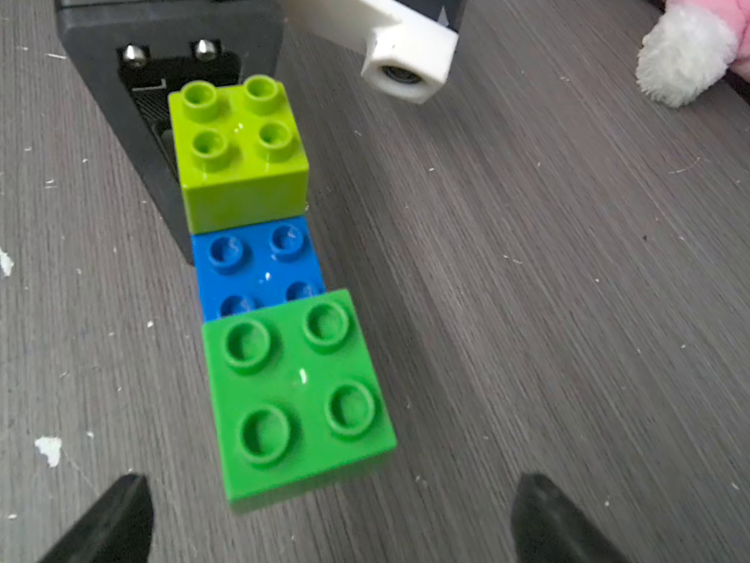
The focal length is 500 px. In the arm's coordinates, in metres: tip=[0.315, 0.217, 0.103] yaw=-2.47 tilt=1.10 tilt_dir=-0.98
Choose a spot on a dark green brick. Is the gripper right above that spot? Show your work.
Dark green brick: at (298, 395)
Spot straight below the gripper: (351, 497)
Gap right in the image ≈ -0.012 m
Gap up in the image ≈ 0.014 m
Image right, in the arm's axes = (cos(yaw), sin(yaw)) = (cos(-2.47), sin(-2.47)) = (-0.783, -0.622)
Image up, in the arm's axes = (-sin(yaw), cos(yaw)) = (0.622, -0.783)
Move = gap right × image right + gap up × image up = -0.012 × (-0.783, -0.622) + 0.014 × (0.622, -0.783) = (0.018, -0.003) m
Target = tip + move = (0.315, 0.217) + (0.018, -0.003) = (0.333, 0.214) m
Distance to move = √(0.018² + (-0.003)²) = 0.018 m
Lined up (within 0.02 m)? 0.018 < 0.02, so yes
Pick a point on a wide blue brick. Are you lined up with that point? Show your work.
Wide blue brick: at (260, 263)
Spot straight below the gripper: (351, 497)
Gap right in the image ≈ -0.022 m
Gap up in the image ≈ 0.051 m
Image right, in the arm's axes = (cos(yaw), sin(yaw)) = (cos(-2.47), sin(-2.47)) = (-0.783, -0.622)
Image up, in the arm's axes = (-sin(yaw), cos(yaw)) = (0.622, -0.783)
Move = gap right × image right + gap up × image up = -0.022 × (-0.783, -0.622) + 0.051 × (0.622, -0.783) = (0.049, -0.026) m
Target = tip + move = (0.315, 0.217) + (0.049, -0.026) = (0.364, 0.191) m
Distance to move = √(0.049² + (-0.026)²) = 0.055 m
Lined up (within 0.02 m)? 0.055 ≥ 0.02, so no
